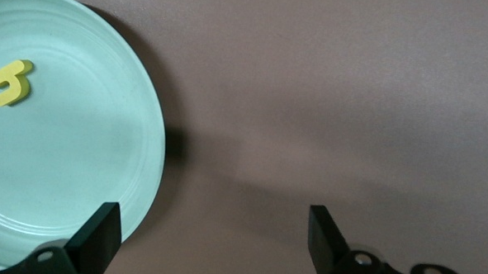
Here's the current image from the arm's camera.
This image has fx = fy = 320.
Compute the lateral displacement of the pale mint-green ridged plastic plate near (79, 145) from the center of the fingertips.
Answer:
Left 105 millimeters.
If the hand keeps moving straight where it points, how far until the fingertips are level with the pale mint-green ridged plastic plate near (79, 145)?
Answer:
73 millimeters.
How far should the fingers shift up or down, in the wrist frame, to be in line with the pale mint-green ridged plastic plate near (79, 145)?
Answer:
Up 22 millimeters.
